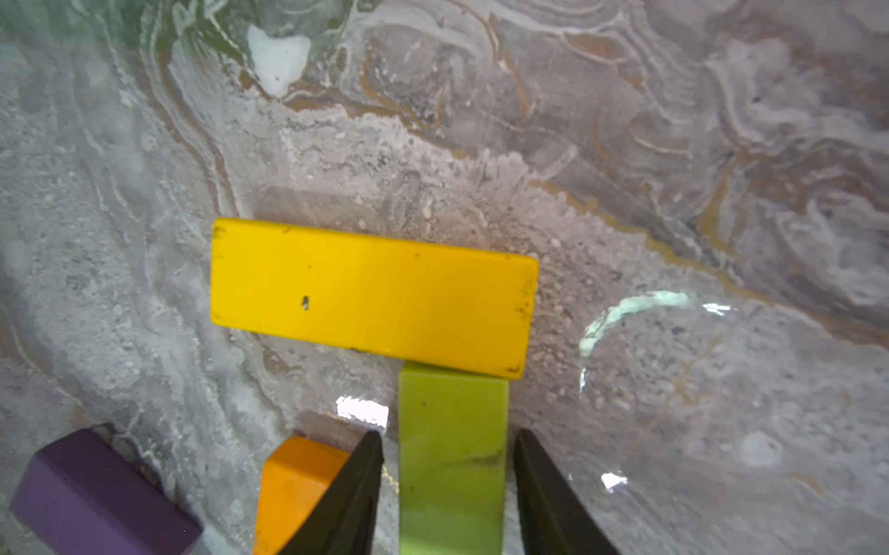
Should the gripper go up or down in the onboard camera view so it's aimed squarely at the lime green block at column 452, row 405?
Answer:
Up.
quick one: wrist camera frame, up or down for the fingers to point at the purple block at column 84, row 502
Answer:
Down.
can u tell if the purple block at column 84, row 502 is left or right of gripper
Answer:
Left.
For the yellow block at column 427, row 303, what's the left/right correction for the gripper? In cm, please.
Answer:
Left 0.5 centimetres.
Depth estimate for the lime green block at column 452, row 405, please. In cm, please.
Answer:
Approx. 8.4 centimetres.
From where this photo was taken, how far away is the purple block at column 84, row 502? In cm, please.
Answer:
Approx. 10.7 centimetres.
